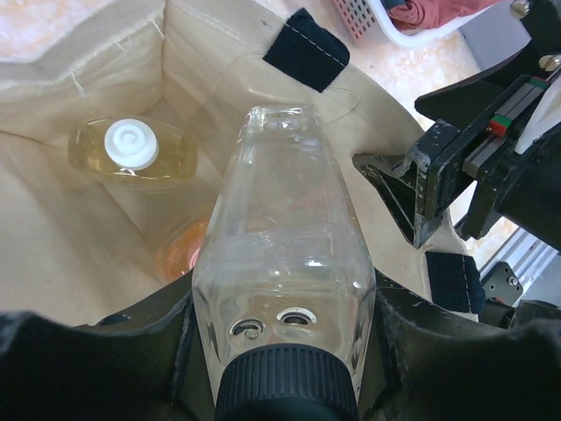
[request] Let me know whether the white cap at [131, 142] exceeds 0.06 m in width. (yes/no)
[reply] No
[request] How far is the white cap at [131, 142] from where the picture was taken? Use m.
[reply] 0.202 m
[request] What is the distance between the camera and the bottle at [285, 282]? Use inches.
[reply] 3.2 in
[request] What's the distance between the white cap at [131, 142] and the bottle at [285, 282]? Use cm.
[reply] 16.2 cm
